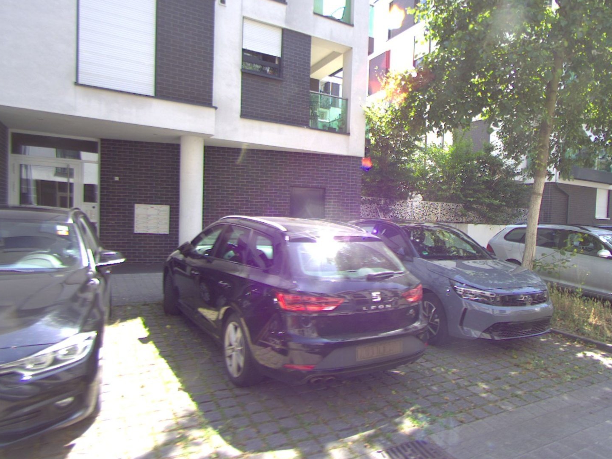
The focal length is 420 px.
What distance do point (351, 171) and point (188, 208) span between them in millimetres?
4498

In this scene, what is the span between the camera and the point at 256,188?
11.4 m

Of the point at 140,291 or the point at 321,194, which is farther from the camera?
the point at 321,194

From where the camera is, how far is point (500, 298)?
4632mm

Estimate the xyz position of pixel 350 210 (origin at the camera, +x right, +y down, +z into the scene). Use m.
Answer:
(1.25, -0.51, 11.74)

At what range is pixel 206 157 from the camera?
1122 cm

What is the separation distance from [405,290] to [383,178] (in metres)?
8.99

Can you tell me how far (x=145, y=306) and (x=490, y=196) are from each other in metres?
12.3

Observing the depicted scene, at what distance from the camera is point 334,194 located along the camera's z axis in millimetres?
11599

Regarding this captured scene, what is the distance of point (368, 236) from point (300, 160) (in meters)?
7.76

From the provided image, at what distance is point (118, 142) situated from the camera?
1091cm

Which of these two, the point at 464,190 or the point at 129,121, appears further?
the point at 464,190

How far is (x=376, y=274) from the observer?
11.2 feet

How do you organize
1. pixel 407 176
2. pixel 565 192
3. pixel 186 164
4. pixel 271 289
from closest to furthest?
1. pixel 271 289
2. pixel 186 164
3. pixel 407 176
4. pixel 565 192

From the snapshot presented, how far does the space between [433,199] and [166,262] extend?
8258 millimetres

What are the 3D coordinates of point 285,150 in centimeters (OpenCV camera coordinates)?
(-54, -205, 1138)

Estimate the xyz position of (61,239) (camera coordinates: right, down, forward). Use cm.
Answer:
(-260, 10, 473)

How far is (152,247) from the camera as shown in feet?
36.4

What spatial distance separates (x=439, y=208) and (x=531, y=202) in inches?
290

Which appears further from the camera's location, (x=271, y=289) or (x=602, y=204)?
(x=602, y=204)

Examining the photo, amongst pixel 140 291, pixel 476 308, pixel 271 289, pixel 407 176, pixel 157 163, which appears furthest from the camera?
pixel 407 176

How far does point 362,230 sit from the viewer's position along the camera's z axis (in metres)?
4.14

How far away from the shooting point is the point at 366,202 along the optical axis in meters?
12.7
